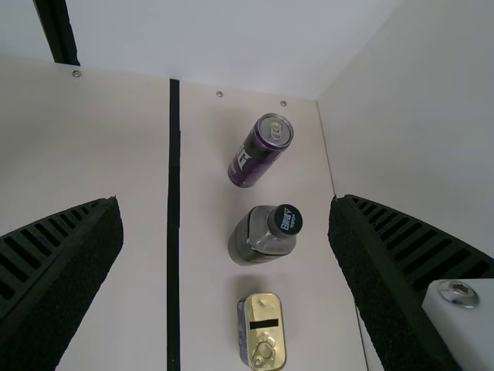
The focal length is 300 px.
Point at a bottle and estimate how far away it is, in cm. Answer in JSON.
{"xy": [263, 237], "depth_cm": 37.9}
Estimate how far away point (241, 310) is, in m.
0.442
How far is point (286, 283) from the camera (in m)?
0.503
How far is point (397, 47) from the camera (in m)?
0.473
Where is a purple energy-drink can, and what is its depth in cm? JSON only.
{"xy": [270, 137], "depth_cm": 41.8}
